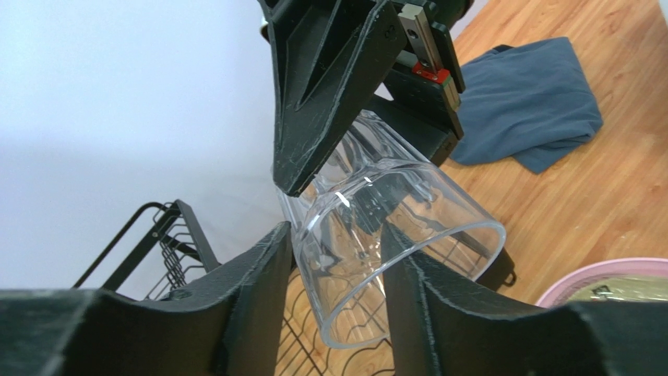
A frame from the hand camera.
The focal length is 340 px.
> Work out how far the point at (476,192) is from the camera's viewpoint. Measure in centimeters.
Depth: 47.3 cm.
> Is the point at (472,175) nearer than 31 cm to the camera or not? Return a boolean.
False
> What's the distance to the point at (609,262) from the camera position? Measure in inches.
The point at (609,262) sits about 12.3 in away.
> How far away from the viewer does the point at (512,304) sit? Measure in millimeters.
Around 65 mm.
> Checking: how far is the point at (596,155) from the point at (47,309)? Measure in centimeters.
It comes to 50.6 cm.
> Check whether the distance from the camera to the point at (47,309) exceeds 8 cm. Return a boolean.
False
